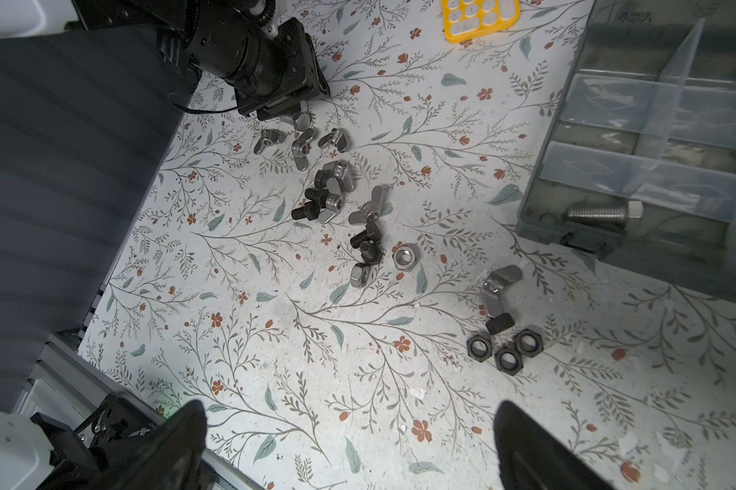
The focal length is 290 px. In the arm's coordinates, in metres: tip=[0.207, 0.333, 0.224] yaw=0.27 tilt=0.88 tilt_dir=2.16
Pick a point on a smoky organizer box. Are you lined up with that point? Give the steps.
Smoky organizer box: at (667, 178)
Spot straight below the gripper: (424, 381)
Error right in the image ~ 0.204 m
Error up in the image ~ 0.140 m
Image right, in the arm's axes = (cos(yaw), sin(yaw)) = (cos(0.27), sin(0.27)) = (0.964, 0.267)
Image up, in the arm's axes = (-sin(yaw), cos(yaw)) = (-0.267, 0.964)
Move = error right * image right + error up * image up = 0.204 * (0.964, 0.267) + 0.140 * (-0.267, 0.964) = (0.159, 0.189) m
Goal = tip + move = (0.207, 0.333) + (0.159, 0.189) = (0.366, 0.522) m
Length of the move = sqrt(0.159**2 + 0.189**2) = 0.247 m
Lined up (within 0.02 m)? 0.247 >= 0.02, so no
